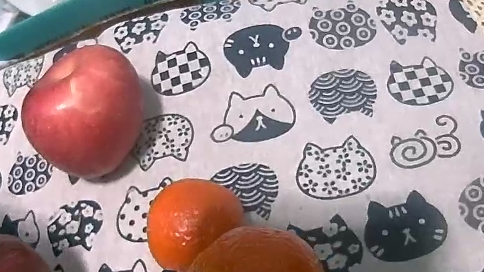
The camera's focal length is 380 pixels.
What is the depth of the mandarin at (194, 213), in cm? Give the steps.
Actual size ~ 4.3 cm
Edges: (150, 250), (225, 188)
Apparent size = sqrt((225 - 150)**2 + (250 - 188)**2) = 97 px
Distance = focal length * actual size / apparent size = 380 * 4.3 / 97 = 16.8 cm
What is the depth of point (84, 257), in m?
0.20
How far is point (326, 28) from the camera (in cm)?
21.8
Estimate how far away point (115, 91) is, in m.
0.18
